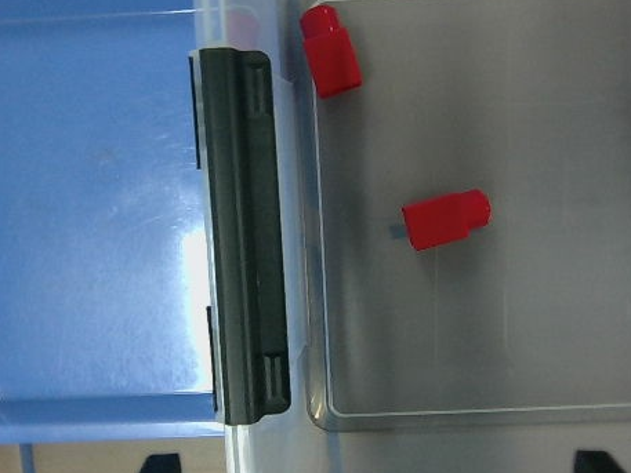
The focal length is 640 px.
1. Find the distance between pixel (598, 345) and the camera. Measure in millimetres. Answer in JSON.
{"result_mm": 466}
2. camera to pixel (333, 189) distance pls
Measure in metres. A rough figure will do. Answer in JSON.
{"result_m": 0.46}
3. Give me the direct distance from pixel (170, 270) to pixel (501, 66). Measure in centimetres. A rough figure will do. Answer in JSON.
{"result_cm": 28}
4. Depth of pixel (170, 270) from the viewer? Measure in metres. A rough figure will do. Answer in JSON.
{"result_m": 0.48}
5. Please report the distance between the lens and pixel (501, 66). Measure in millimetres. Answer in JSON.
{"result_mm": 447}
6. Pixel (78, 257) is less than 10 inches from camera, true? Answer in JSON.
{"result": false}
